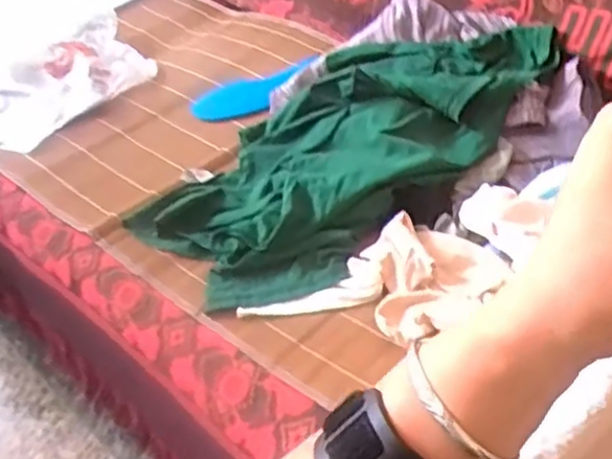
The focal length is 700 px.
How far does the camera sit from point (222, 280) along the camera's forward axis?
32.63 inches

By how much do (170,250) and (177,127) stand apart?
35.1 cm

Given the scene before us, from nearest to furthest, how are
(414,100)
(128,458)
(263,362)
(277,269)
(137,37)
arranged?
1. (263,362)
2. (277,269)
3. (414,100)
4. (128,458)
5. (137,37)

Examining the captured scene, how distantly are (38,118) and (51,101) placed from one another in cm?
3.8

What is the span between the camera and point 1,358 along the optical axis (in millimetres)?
1358

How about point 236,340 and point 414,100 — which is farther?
point 414,100

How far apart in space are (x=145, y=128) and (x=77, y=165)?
0.442ft

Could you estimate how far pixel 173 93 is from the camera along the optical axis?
119.3 cm

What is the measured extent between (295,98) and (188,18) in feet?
1.687

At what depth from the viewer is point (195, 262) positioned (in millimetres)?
890

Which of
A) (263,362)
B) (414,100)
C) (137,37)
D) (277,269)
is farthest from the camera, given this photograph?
(137,37)

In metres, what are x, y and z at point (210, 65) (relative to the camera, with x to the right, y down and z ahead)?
(-0.168, -0.297, 1.283)

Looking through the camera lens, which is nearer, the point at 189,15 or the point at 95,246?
the point at 95,246

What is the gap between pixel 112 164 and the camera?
109.1 cm

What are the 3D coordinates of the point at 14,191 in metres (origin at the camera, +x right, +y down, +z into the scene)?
(-0.394, -0.052, 1.006)

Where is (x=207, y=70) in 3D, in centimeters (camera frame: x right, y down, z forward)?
(-17.3, -28.5, 127.4)

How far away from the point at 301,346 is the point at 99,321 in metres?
0.276

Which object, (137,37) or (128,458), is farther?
(137,37)

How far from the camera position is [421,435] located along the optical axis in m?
0.252

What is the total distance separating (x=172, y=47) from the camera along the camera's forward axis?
4.333ft

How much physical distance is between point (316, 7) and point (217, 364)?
0.799 meters

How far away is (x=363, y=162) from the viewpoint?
2.869 feet

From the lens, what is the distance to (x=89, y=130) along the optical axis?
1.102m
